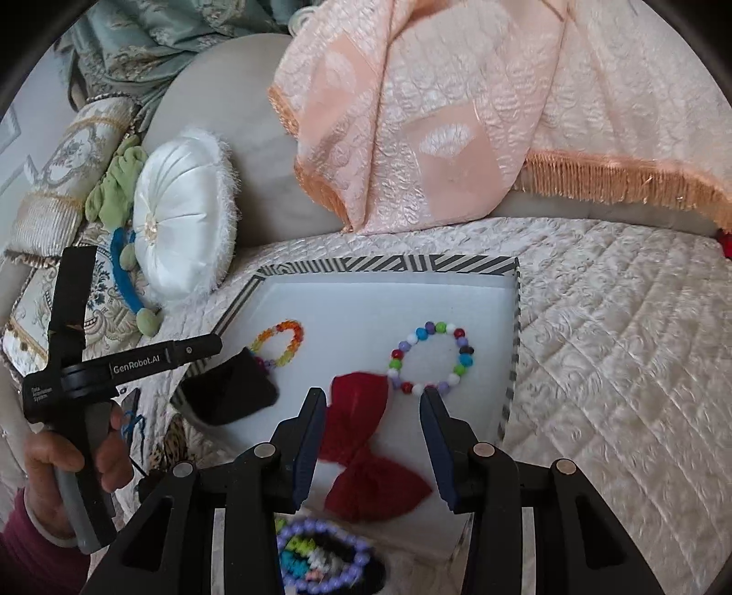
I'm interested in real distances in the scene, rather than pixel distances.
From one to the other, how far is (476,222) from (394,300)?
6.43 inches

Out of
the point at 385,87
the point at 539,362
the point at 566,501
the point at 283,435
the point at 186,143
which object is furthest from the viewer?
the point at 186,143

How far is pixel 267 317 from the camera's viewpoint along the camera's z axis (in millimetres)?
346

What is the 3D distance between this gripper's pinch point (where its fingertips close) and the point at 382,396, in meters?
0.061

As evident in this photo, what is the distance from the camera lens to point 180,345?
17.4 centimetres

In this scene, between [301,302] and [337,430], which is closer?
[337,430]

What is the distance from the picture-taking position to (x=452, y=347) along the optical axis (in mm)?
220

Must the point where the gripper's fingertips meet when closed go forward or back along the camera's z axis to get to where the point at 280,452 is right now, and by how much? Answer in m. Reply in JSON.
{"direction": "back", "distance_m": 0.053}

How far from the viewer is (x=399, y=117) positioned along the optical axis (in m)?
0.272

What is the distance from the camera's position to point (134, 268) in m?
0.542

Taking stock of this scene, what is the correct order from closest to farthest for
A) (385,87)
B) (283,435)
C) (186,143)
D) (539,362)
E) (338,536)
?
(283,435), (338,536), (539,362), (385,87), (186,143)

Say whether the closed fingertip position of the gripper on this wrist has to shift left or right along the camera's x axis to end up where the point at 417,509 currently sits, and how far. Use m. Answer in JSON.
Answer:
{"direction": "right", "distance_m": 0.030}

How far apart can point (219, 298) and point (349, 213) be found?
27.6 cm

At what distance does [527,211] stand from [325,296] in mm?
271

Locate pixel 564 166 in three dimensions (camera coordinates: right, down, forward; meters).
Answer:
(0.210, -0.170, 0.212)

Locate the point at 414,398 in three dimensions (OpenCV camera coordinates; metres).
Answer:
(0.034, 0.055, 0.204)

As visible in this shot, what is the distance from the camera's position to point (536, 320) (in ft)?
0.682

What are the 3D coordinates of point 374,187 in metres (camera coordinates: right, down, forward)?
(0.009, -0.190, 0.358)

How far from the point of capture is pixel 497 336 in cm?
20.9

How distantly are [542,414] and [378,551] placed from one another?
0.143 meters

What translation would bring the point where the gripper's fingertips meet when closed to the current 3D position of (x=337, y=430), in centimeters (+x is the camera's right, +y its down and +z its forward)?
(-2.3, 3.7, 5.9)

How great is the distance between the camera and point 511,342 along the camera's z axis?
0.200 metres

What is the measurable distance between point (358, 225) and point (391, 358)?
246 millimetres

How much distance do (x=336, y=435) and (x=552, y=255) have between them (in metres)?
0.267

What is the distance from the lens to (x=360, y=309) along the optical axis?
0.948ft

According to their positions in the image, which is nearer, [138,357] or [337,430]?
[138,357]

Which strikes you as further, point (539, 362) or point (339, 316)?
point (339, 316)
